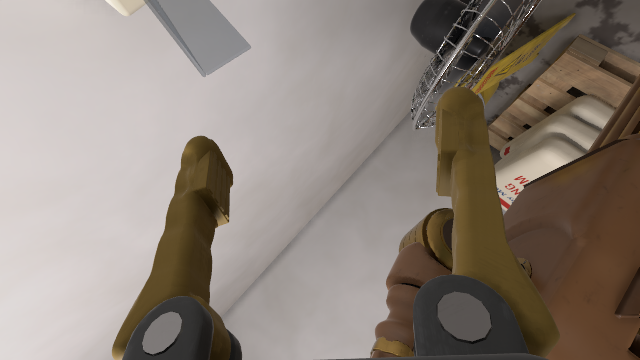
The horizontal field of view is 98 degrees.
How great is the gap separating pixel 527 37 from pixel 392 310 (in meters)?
1.711

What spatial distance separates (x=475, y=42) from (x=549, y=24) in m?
1.183

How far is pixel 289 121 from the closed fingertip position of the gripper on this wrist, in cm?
66.8

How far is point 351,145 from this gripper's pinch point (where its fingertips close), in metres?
1.346

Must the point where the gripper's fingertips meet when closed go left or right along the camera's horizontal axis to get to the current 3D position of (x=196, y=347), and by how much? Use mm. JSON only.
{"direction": "left", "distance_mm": 28}

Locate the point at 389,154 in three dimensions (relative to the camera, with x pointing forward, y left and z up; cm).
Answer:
(202.0, -50.5, 18.5)

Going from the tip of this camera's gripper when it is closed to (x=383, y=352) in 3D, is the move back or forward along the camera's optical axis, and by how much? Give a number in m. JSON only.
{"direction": "forward", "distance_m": 0.168}

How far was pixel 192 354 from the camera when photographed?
2.29 inches

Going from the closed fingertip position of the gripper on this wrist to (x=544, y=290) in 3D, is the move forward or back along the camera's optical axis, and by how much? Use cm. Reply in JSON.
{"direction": "forward", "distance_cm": 17.3}

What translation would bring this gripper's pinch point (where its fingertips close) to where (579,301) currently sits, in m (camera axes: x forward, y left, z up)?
(0.160, -0.273, -0.149)

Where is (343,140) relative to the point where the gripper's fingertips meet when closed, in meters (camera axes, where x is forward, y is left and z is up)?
(1.159, -0.107, 0.164)

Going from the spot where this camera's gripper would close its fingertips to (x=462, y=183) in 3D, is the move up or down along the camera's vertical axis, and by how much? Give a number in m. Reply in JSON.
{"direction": "down", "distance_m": 0.021}

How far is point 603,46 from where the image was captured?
1235 millimetres

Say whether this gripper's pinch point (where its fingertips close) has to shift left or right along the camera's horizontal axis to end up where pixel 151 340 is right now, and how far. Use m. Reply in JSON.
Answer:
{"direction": "left", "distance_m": 0.039}

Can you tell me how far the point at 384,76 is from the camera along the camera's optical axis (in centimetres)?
115.3

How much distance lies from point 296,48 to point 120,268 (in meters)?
0.623

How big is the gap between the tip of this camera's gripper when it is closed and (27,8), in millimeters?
331

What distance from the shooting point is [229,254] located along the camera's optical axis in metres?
1.108

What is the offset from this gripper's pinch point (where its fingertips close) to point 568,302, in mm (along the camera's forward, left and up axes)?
(160, -261, -150)

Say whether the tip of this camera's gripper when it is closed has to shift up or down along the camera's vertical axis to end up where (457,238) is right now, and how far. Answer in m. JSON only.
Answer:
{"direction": "down", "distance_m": 0.035}
